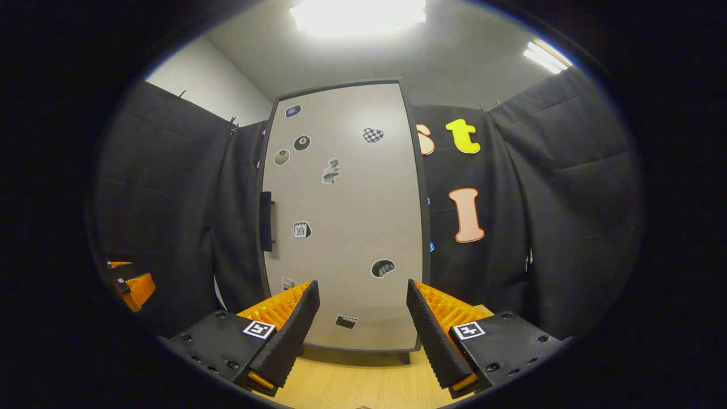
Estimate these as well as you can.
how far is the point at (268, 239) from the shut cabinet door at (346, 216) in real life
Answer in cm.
17.5
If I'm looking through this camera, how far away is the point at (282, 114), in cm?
40.1
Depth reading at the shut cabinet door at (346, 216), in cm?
34.8
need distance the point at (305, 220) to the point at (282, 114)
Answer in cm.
33.9
